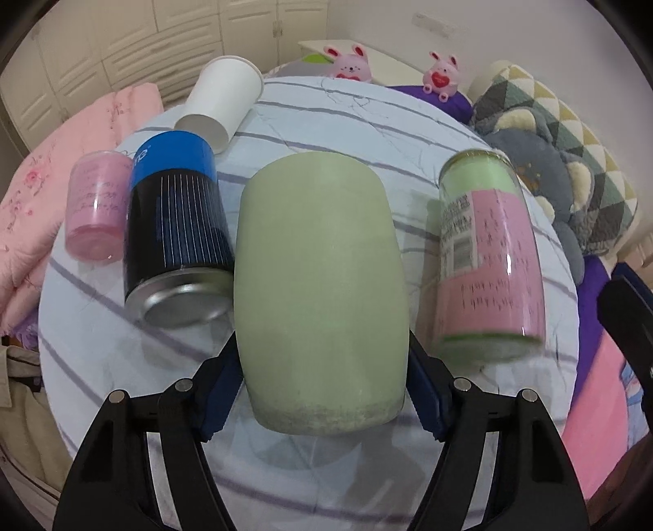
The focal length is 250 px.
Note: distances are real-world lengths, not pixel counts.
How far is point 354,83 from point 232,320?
331mm

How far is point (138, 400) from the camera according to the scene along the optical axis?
0.063 m

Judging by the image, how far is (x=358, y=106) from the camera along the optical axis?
245 millimetres

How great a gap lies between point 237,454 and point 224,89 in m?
0.266

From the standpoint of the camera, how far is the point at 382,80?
809 millimetres

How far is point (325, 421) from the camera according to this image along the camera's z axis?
6.9 centimetres

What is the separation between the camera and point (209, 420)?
6.3 centimetres

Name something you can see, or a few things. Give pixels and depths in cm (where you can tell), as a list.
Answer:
- pink blanket (53,172)
- matte pale green cup (323,294): 8.0 cm
- white paper cup (220,102): 16.4 cm
- round striped tabletop (367,119): 23.4 cm
- small pink cup (98,204)

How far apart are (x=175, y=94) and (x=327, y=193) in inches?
72.98

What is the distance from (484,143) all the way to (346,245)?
0.305 metres

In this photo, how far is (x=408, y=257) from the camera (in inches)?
6.40

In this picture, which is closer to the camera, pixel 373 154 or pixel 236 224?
pixel 236 224

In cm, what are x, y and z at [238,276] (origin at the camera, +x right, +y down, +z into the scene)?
(-3.2, 0.3, 9.4)

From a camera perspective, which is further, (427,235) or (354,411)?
(427,235)

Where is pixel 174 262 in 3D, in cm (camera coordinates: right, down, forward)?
(-5.8, -0.2, 8.8)

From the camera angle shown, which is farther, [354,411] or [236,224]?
[236,224]

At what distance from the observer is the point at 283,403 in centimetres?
7.3

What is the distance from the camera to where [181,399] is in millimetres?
62
